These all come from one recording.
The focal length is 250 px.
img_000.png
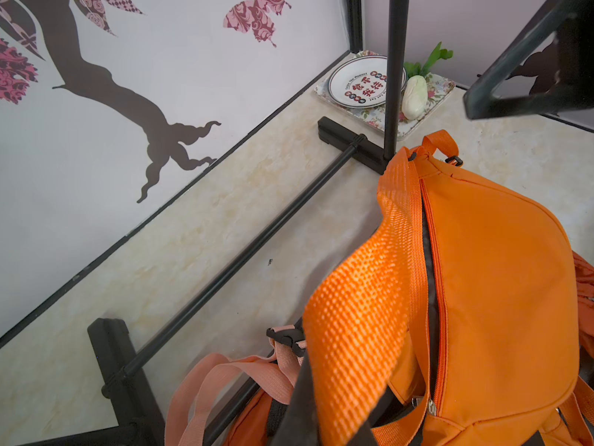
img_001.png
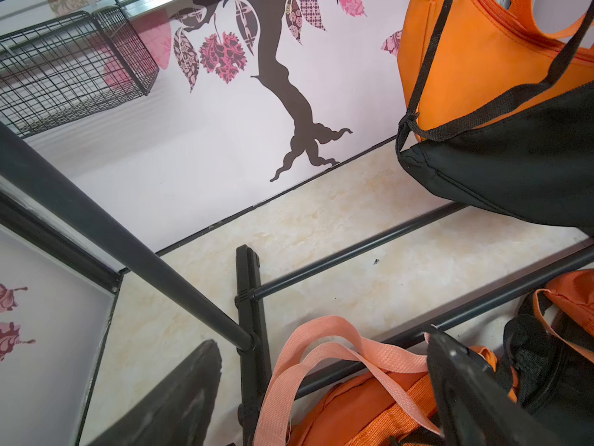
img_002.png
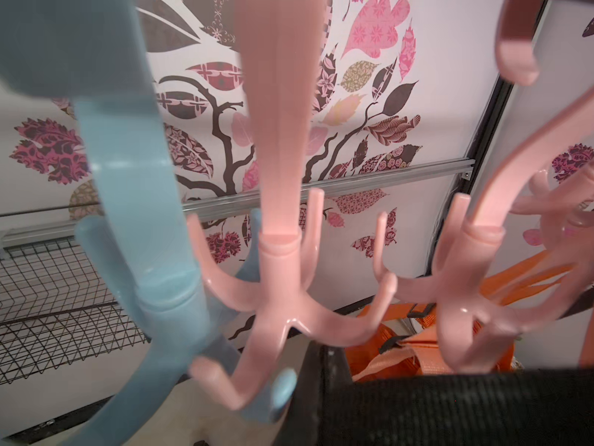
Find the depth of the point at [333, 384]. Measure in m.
0.070 m
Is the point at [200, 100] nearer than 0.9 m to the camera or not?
Yes
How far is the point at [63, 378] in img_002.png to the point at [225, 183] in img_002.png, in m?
0.496 m
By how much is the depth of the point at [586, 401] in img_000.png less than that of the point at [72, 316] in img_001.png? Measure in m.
0.315 m
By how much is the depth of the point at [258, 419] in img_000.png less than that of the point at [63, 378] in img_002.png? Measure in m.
0.246 m
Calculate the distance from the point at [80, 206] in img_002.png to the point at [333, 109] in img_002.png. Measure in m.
0.446 m
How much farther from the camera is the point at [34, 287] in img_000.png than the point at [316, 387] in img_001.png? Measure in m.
0.232 m
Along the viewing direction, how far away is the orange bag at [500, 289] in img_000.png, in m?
0.227 m
